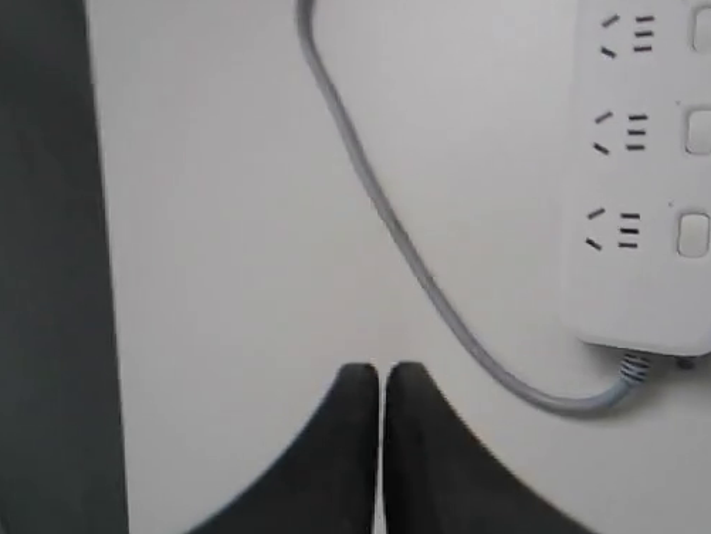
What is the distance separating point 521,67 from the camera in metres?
0.385

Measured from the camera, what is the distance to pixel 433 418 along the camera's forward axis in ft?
0.310

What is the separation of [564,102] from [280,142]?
0.622 feet

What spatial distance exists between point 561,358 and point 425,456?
30.4 cm

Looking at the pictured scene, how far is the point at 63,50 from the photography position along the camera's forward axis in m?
0.894

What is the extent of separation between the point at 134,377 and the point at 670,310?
386mm

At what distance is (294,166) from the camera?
46.3cm

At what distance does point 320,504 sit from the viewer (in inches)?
2.88

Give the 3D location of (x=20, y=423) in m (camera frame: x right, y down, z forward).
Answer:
(-0.345, 0.161, 0.741)

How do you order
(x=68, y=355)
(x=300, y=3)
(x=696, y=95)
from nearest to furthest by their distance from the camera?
1. (x=696, y=95)
2. (x=300, y=3)
3. (x=68, y=355)

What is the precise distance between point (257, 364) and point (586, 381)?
218 millimetres

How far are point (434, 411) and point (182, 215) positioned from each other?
44.2 centimetres

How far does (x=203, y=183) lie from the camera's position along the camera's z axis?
50.4 cm

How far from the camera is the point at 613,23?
32.0 cm

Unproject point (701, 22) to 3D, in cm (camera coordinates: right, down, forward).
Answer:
(15.0, -10.6, 30.1)

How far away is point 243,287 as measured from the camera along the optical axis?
0.483 m

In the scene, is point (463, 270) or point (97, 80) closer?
point (463, 270)

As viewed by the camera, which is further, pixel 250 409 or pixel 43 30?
pixel 43 30

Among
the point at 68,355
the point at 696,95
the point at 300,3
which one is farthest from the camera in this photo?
the point at 68,355

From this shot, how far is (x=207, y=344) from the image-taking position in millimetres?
498

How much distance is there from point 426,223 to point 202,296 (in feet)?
0.595

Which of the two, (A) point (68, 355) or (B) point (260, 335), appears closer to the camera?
(B) point (260, 335)

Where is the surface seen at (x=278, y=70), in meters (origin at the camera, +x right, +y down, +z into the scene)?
(-0.051, -0.132, 0.471)
